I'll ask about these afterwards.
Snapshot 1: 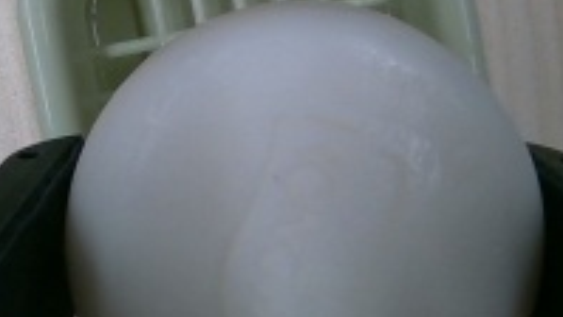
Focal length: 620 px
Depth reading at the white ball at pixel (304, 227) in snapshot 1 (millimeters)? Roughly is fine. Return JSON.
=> {"result_mm": 72}
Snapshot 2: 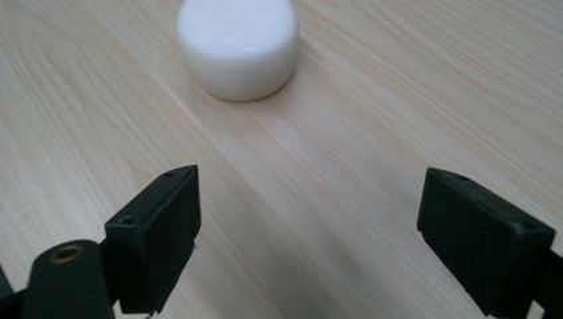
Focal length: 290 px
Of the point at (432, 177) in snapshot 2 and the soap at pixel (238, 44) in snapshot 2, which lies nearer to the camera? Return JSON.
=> {"result": "point at (432, 177) in snapshot 2"}
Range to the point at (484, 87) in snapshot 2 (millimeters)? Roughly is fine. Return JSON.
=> {"result_mm": 178}
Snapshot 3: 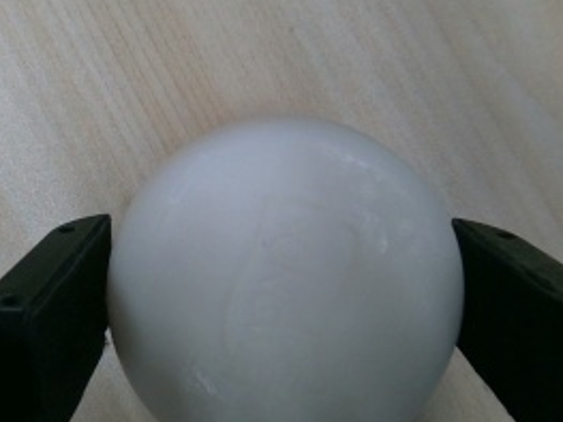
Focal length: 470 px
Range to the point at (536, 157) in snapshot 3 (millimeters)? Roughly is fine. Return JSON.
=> {"result_mm": 123}
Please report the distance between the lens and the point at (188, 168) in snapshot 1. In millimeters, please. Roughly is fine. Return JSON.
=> {"result_mm": 72}
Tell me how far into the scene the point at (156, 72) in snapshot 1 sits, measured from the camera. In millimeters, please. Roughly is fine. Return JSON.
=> {"result_mm": 75}
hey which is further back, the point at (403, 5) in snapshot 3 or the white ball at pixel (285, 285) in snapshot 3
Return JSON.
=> {"result": "point at (403, 5) in snapshot 3"}
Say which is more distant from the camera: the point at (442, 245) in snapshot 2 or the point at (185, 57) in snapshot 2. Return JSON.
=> {"result": "point at (185, 57) in snapshot 2"}
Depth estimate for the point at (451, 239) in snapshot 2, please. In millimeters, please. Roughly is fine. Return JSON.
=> {"result_mm": 81}
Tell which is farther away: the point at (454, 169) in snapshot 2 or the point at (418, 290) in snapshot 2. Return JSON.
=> {"result": "point at (454, 169) in snapshot 2"}
